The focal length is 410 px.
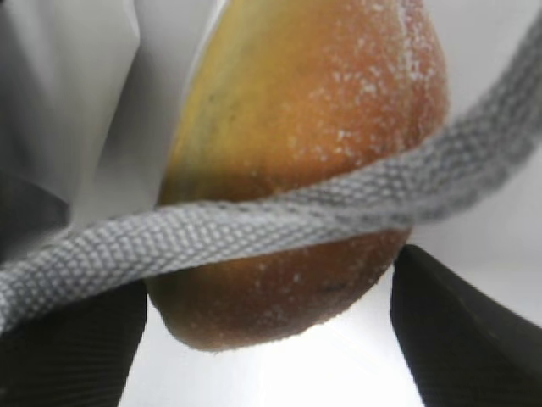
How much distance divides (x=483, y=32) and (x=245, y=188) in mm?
94

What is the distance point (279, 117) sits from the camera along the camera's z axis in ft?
0.26

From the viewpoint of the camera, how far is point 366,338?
0.488 ft

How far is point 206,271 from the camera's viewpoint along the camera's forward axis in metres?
0.09

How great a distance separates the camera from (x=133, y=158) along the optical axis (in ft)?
0.57

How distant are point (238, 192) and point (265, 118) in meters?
0.02

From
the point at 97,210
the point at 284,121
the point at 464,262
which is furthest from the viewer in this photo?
the point at 97,210

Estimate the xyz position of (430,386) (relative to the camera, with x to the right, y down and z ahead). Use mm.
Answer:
(37, 46, 98)

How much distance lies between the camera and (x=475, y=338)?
77 millimetres

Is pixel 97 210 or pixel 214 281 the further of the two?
pixel 97 210

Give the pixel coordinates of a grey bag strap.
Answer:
(255, 228)

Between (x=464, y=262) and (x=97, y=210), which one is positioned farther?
(x=97, y=210)

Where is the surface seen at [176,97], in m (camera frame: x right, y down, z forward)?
(-0.038, -0.036, 0.165)

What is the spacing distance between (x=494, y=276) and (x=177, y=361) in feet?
0.41

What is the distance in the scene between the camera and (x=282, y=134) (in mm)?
80

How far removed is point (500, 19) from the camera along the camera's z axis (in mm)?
125

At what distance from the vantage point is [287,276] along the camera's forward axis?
8.9 centimetres

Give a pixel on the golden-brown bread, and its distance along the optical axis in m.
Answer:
(305, 127), 0.079 m

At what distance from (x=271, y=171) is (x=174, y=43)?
10.6cm
